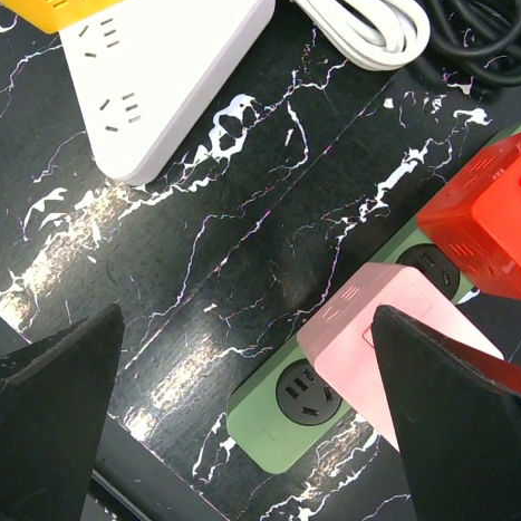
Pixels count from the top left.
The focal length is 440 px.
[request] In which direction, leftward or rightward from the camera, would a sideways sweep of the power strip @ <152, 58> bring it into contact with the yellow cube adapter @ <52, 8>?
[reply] leftward
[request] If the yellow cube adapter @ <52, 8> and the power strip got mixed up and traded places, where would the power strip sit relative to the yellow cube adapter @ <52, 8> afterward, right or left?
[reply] left
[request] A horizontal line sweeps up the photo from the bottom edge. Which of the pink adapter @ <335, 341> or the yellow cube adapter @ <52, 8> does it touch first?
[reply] the pink adapter
